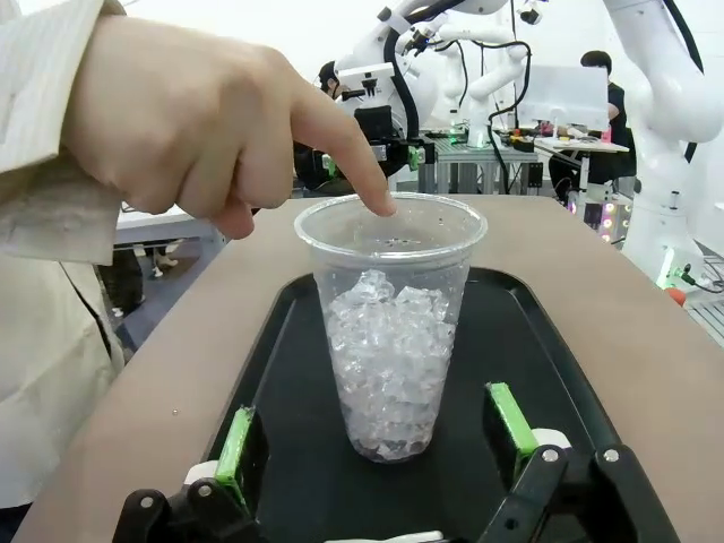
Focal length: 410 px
<question>Would you say the cup near x=390, y=328 or point x=606, y=252 is farther from the camera? Answer in a sentence.</question>
<answer>Between the cup near x=390, y=328 and point x=606, y=252, the greater distance from the camera belongs to point x=606, y=252.</answer>
<question>Check if point x=121, y=306 is closer to camera than point x=69, y=429. Return a boolean.</question>
<answer>False</answer>
<question>What is the true 3D distance from point x=420, y=317 to the cup near x=390, y=328 in centimetres? Answer in a sentence.</question>
<answer>Between point x=420, y=317 and the cup near x=390, y=328, the distance is 1.4 cm.</answer>
<question>What is the range offset of point x=612, y=359 behind point x=420, y=317 in centimetres? Answer in a sentence.</question>
<answer>The camera's distance to point x=612, y=359 is greater than its distance to point x=420, y=317 by 13.8 cm.</answer>
<question>Camera distance of point x=313, y=255 in centimetres? Answer in a sentence.</question>
<answer>Point x=313, y=255 appears at a camera distance of 17.8 cm.</answer>
<question>How far back from the lens is point x=661, y=220 in centimetres? Answer in a sentence.</question>
<answer>The z-distance from the camera to point x=661, y=220 is 59.1 cm.</answer>
<question>Can you measure point x=313, y=255 to point x=121, y=306 in centimetres? Answer in a sentence.</question>
<answer>The 3D distance between point x=313, y=255 and point x=121, y=306 comes to 244.5 cm.</answer>
